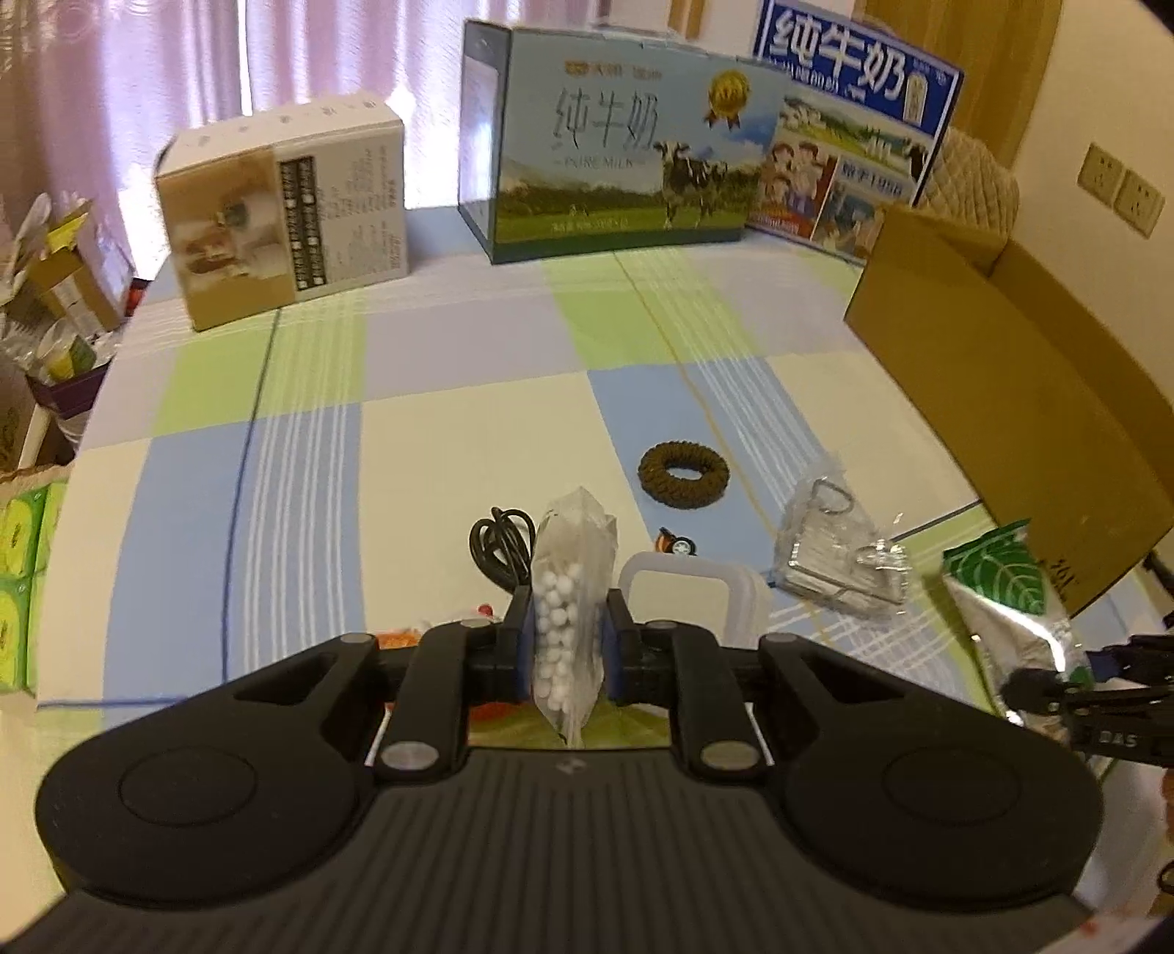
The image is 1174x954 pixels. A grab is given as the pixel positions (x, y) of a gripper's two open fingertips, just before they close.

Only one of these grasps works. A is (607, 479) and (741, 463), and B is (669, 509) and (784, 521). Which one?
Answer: A

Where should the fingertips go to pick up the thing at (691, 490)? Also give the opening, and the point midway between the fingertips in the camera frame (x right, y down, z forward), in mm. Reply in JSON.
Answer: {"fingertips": [[622, 473], [738, 484]], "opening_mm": 69, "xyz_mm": [62, 7, 304]}

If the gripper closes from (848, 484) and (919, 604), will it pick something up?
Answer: No

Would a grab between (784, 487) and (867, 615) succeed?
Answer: Yes

